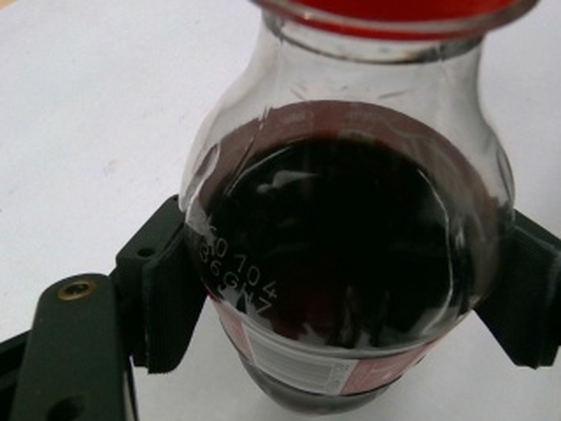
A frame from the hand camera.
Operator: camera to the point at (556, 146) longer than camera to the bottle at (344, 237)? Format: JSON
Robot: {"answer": true}
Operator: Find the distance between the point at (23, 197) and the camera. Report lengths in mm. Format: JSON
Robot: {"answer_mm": 230}
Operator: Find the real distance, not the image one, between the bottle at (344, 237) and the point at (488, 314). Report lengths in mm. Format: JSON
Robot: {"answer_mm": 52}
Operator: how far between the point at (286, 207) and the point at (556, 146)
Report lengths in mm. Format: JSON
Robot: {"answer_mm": 261}
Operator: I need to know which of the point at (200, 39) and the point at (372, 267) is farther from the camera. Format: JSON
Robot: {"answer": "point at (200, 39)"}
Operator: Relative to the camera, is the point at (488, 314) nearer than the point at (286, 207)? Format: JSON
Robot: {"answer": false}
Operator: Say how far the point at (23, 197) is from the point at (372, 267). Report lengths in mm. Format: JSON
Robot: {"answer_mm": 233}
